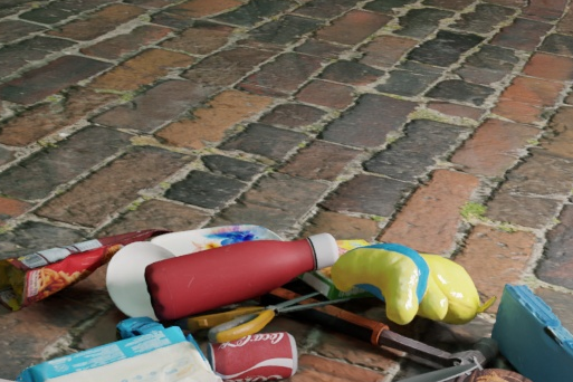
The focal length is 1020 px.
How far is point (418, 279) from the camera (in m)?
1.21
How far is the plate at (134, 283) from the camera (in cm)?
128.1
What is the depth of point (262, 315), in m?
1.19
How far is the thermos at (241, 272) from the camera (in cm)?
126.2
